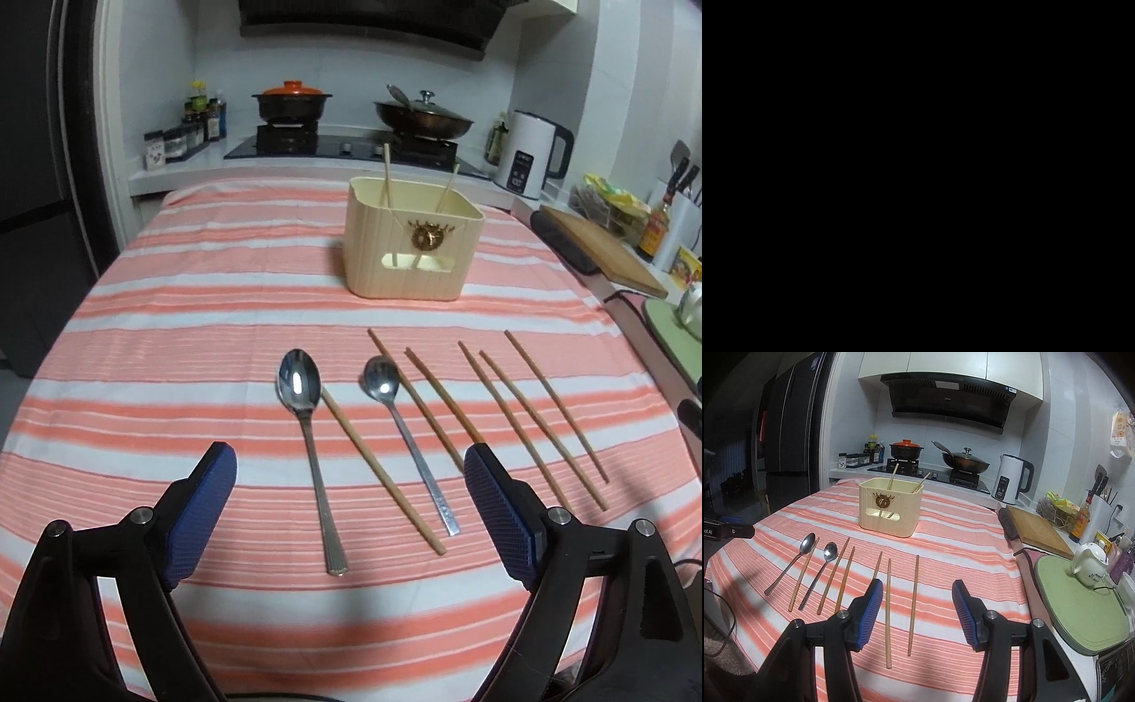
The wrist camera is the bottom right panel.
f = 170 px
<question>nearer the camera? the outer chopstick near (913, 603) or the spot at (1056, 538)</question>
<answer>outer chopstick near (913, 603)</answer>
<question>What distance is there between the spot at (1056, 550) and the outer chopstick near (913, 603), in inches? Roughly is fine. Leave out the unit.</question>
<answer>17</answer>
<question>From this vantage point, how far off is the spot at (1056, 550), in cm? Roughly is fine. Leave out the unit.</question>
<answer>36</answer>
